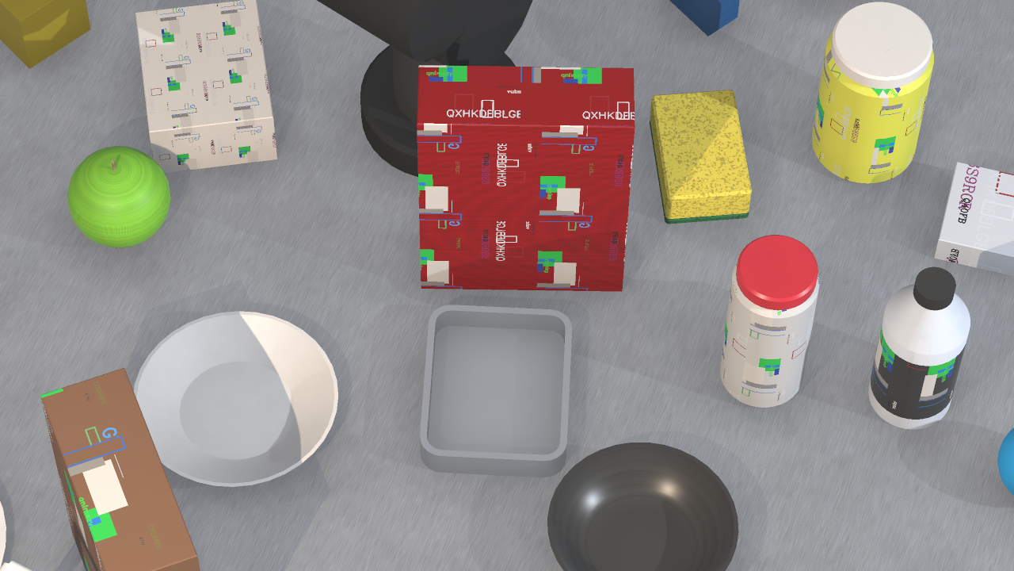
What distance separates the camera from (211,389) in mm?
2296

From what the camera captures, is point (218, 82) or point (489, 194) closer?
point (489, 194)

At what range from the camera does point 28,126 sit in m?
2.440

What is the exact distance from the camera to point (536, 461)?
224.1cm

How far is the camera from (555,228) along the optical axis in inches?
89.85

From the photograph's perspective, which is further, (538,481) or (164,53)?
(164,53)

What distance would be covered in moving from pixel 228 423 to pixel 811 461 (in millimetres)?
451

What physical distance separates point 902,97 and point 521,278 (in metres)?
0.332

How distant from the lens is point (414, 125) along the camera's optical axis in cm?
240.1

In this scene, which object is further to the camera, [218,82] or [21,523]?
[218,82]

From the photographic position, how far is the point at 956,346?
220.1cm

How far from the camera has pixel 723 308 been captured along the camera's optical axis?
234.7 cm

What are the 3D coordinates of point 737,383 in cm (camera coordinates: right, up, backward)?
(17.8, -7.5, -227.5)

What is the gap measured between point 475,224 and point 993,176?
1.425ft

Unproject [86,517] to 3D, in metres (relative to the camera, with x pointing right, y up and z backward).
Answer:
(-0.286, -0.158, -2.007)

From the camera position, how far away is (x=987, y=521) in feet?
7.357

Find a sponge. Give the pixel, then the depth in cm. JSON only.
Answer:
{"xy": [699, 156], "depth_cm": 238.4}

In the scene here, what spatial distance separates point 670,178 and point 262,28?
38.5cm
